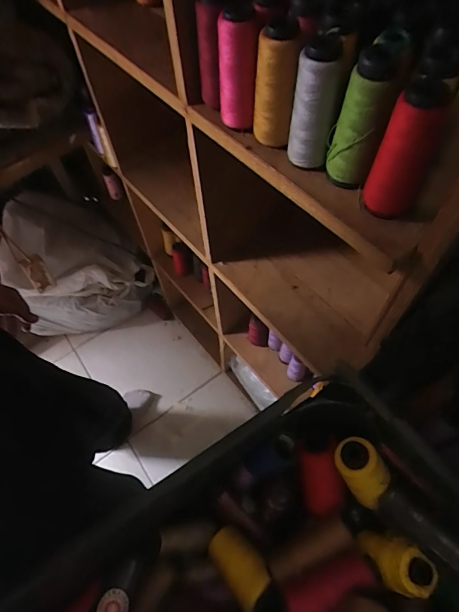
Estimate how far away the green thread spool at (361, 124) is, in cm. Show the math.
Opposite edges: (386, 46), (339, 185)
Actual size ≈ 13.1 cm
Size in the image = sqrt((386 - 339)^2 + (185 - 46)^2) = 147 px
Focal length ≈ 380 px
Depth = focal length * actual size / size in the image = 380 * 13.1 / 147 = 33.9 cm
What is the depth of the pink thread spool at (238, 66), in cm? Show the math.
Opposite edges: (237, 3), (237, 130)
Actual size ≈ 13.1 cm
Size in the image = 130 - 3 = 127 px
Depth = focal length * actual size / size in the image = 380 * 13.1 / 127 = 39.2 cm
